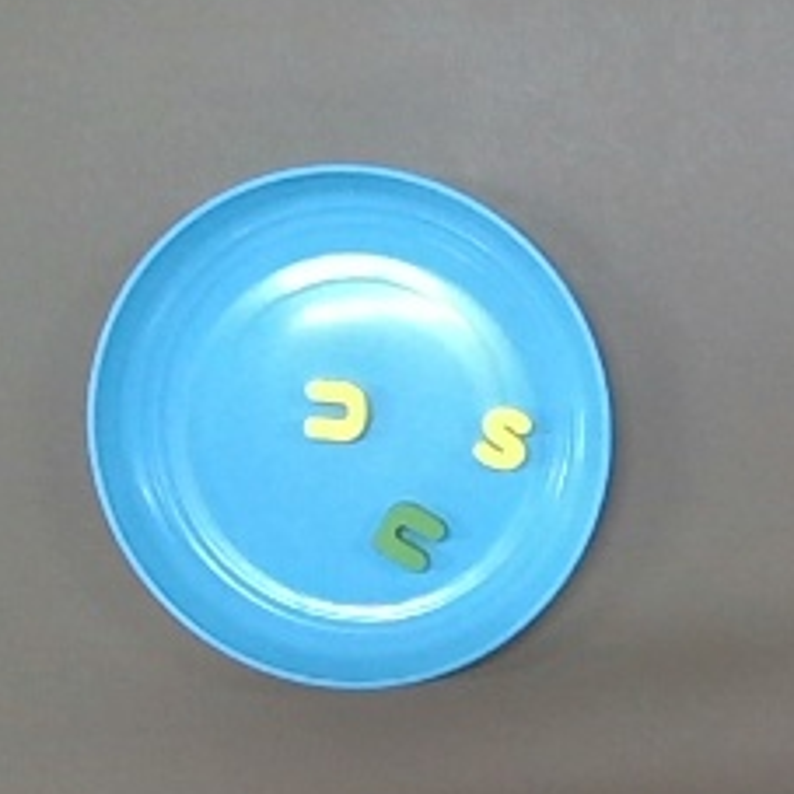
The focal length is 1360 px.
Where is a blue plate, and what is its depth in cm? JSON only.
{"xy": [348, 400], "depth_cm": 52.3}
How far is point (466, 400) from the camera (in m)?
0.53
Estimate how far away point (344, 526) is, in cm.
53.4
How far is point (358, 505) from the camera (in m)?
0.53
